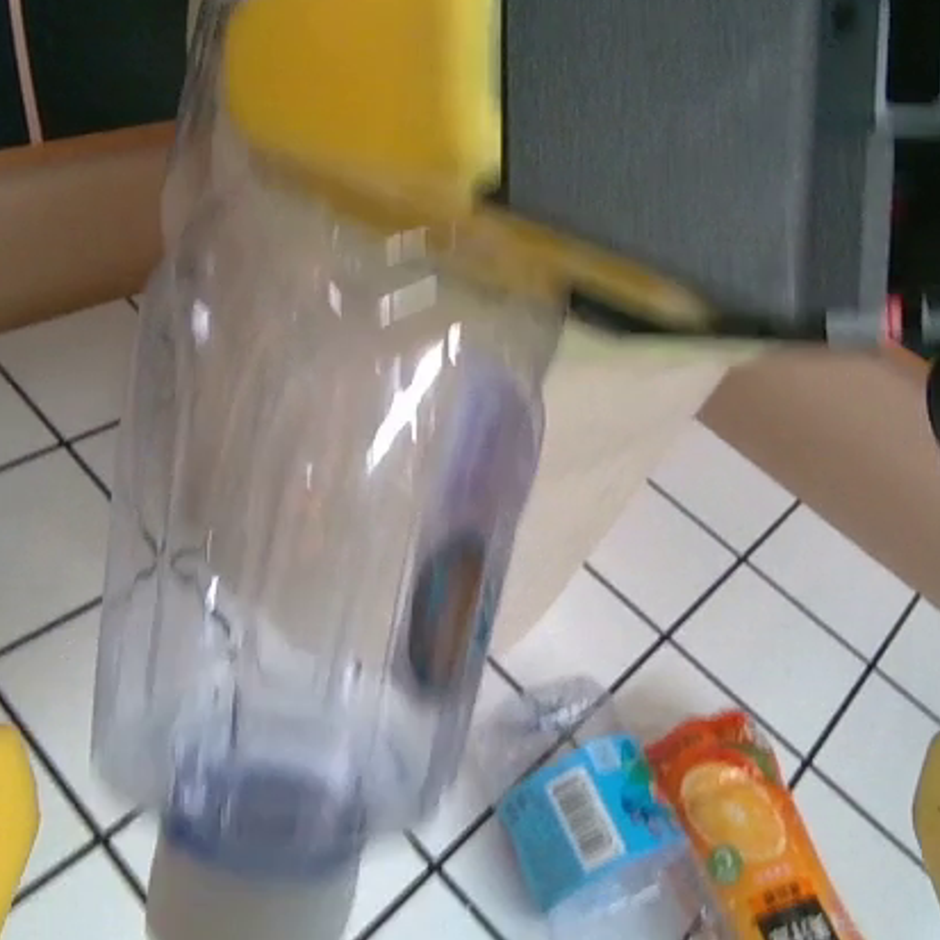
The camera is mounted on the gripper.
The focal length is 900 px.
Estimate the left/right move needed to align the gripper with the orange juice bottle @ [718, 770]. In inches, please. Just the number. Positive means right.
+4.4
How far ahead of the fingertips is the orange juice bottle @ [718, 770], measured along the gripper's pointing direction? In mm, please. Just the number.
229
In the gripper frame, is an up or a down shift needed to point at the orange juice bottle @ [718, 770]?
down
